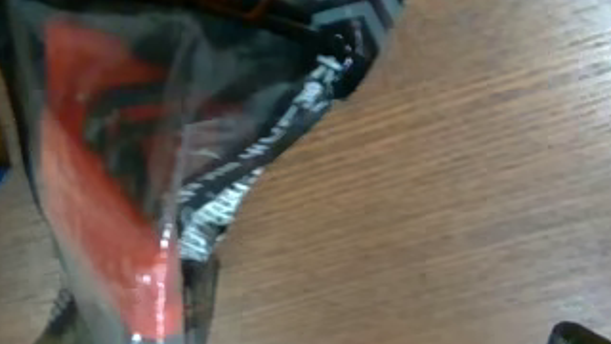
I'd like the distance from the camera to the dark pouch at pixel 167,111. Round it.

Its depth is about 0.11m.

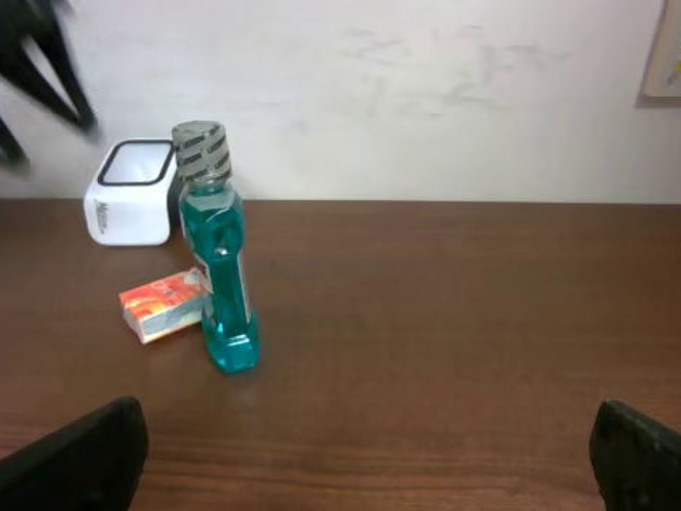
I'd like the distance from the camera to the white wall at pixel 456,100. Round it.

Its depth is about 0.56m.

